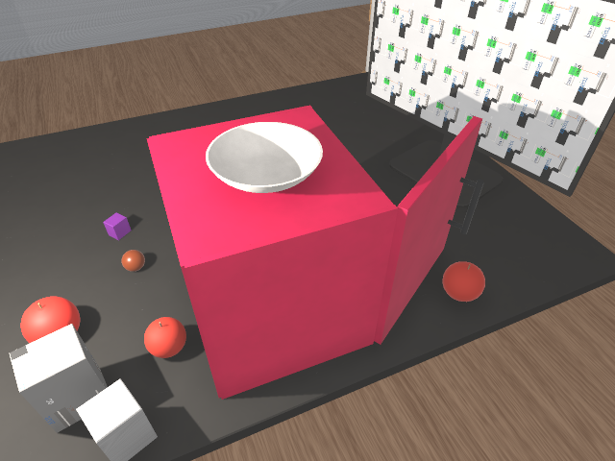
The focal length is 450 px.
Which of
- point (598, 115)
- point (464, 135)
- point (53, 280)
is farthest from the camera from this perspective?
point (53, 280)

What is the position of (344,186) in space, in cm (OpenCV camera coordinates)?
(4.5, -5.4, 54.7)

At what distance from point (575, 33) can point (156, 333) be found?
79.5 cm

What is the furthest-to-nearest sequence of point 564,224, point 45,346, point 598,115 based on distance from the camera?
1. point 564,224
2. point 598,115
3. point 45,346

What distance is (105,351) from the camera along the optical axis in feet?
2.297

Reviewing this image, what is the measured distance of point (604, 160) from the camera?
7.650 feet

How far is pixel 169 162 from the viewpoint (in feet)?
1.916

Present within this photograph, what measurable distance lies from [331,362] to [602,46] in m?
0.637

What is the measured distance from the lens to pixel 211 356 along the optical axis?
566 mm

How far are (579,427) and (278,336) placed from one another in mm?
1204

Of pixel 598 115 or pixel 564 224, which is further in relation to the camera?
pixel 564 224

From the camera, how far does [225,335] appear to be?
1.799 feet

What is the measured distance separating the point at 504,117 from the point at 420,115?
20.4cm

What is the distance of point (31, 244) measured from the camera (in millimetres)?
873

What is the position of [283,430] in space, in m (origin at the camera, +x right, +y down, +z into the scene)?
(-0.069, 0.591, 1.319)

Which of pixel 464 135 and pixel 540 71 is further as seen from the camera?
pixel 540 71

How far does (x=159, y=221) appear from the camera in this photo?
3.025ft

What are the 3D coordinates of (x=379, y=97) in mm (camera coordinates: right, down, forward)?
(175, -326, 1095)

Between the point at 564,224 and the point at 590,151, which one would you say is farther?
the point at 564,224

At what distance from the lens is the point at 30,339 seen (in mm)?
663

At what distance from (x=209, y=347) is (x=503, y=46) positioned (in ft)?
2.340

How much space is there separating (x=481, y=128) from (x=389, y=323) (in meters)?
0.469

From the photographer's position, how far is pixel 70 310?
0.689 metres
